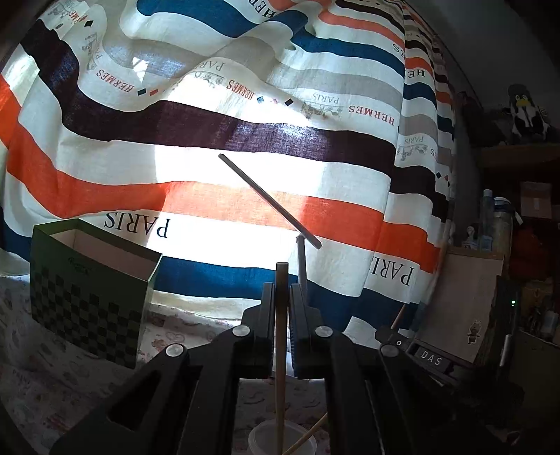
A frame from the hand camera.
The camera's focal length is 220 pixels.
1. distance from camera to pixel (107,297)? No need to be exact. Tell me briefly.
Roughly 17 centimetres from the viewpoint.
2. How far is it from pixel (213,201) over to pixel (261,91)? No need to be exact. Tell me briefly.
Roughly 23 centimetres.
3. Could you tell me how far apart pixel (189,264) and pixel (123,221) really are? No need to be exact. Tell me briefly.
About 14 centimetres.
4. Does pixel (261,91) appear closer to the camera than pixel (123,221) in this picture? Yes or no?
No.
